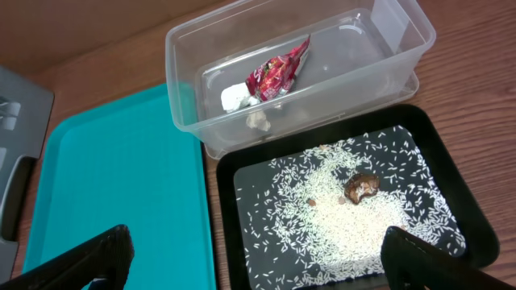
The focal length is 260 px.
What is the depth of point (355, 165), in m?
0.34
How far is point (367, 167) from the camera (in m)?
0.34
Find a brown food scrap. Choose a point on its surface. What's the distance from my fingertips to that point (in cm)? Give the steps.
Where the fingertips would meet: at (255, 239), depth ≈ 9.5 cm
Brown food scrap: at (363, 185), depth ≈ 31.5 cm
Forward = object depth - fingertip depth = 31.5 - 9.5 = 22.0 cm
Right of the fingertips ≈ 12.9 cm
Down from the fingertips ≈ 1.6 cm
Distance = √(forward² + right² + down²) = √(22.0² + 12.9² + 1.6²) = 25.6 cm
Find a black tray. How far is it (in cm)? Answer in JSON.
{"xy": [404, 115], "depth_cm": 33.4}
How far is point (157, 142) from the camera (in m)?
0.44
